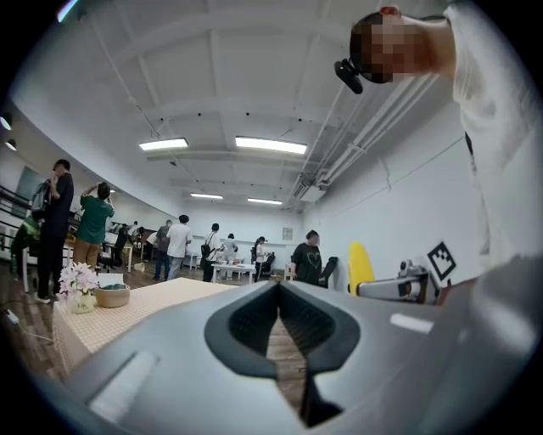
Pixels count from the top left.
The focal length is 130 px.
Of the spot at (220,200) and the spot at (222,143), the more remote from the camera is the spot at (220,200).
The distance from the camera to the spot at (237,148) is 9.7 ft.
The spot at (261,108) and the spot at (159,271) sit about 14.9 ft from each other.
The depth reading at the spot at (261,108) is 6.5 ft.
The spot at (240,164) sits 10.3 ft from the camera.
